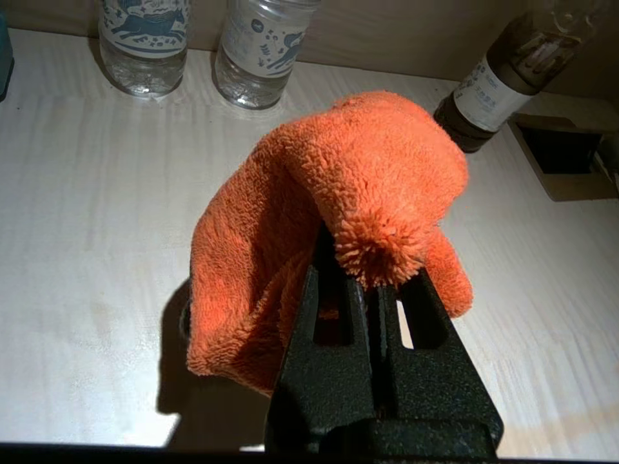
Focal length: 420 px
Of the point at (39, 283) and the point at (265, 276), which one is farther from the camera?
=> point at (39, 283)
Of the point at (18, 328) and the point at (184, 33), which one is farther from the camera?
=> point at (184, 33)
Of the point at (196, 86) and the point at (370, 68), which one is farther from the camera?
=> point at (370, 68)
